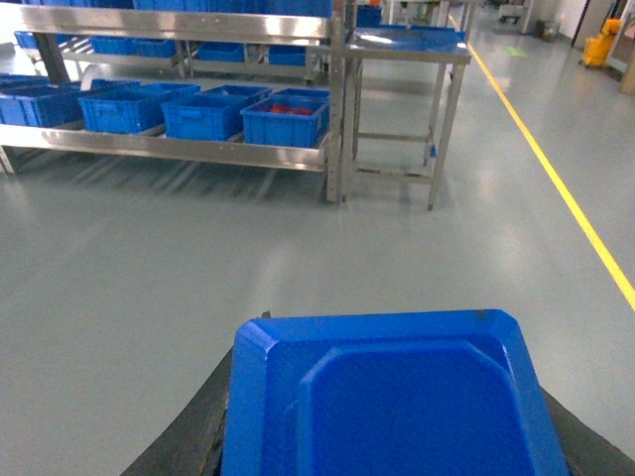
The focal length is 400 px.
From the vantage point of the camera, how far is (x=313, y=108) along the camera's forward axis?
2.226 m

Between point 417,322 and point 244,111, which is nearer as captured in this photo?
point 417,322

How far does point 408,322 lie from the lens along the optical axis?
66 mm

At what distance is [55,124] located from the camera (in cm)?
206.2

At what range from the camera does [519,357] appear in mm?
64

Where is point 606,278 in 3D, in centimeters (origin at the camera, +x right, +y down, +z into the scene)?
(121.5, 13.0, 172.4)

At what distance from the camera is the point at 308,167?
191.6 cm

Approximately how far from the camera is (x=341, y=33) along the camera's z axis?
5.449ft

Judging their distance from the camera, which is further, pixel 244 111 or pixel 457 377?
pixel 244 111

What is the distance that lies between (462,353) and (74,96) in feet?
8.521

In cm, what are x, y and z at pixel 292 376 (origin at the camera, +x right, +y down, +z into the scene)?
(-0.5, 2.0, 6.1)

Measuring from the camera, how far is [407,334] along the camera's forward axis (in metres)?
0.064

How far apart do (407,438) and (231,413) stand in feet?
0.090

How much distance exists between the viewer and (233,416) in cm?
6.2

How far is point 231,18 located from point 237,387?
181.2 cm

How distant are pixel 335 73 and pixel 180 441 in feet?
6.134

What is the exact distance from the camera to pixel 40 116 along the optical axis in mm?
1983

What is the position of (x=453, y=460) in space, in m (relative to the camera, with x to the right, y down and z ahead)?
(0.019, 0.032, 0.059)

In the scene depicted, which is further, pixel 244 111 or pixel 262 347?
pixel 244 111

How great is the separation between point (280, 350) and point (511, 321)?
0.144 feet
